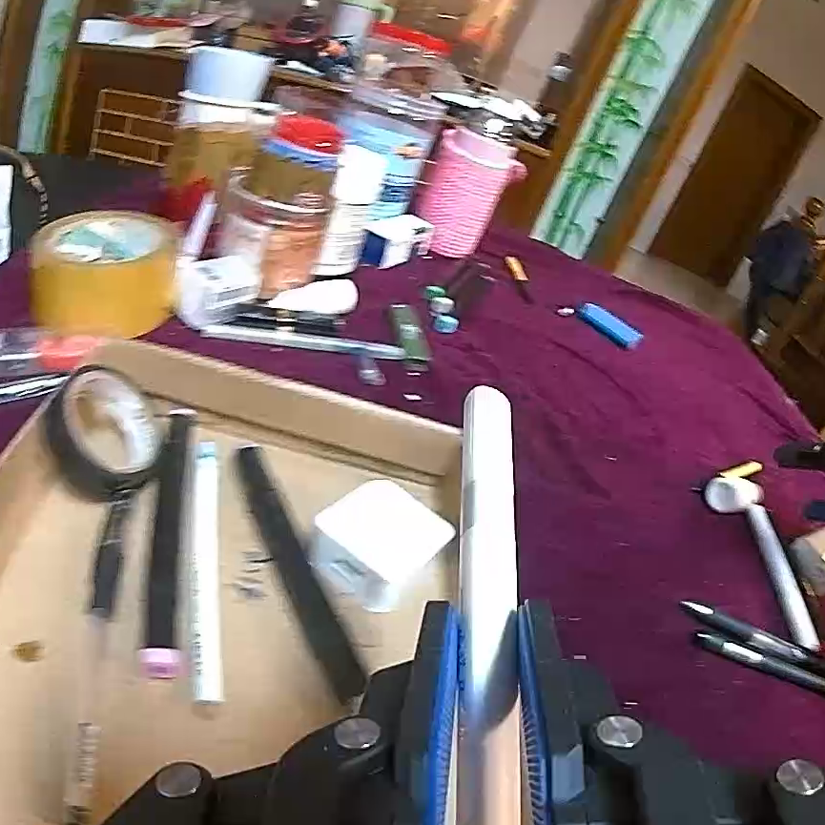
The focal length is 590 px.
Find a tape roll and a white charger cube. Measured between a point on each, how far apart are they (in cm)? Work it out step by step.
Tape roll: at (100, 270), depth ≈ 27.8 cm
White charger cube: at (376, 537), depth ≈ 24.6 cm
Difference in the image plane ≈ 23.1 cm
Depth difference = 27.8 - 24.6 = 3.2 cm
Distance = √(difference in the image plane² + depth difference²) = √(23.1² + 3.2²) = 23.3 cm
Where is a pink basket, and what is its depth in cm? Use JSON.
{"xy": [471, 171], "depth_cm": 55.9}
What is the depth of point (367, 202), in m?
0.456
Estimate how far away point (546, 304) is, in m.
0.633
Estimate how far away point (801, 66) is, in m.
3.579
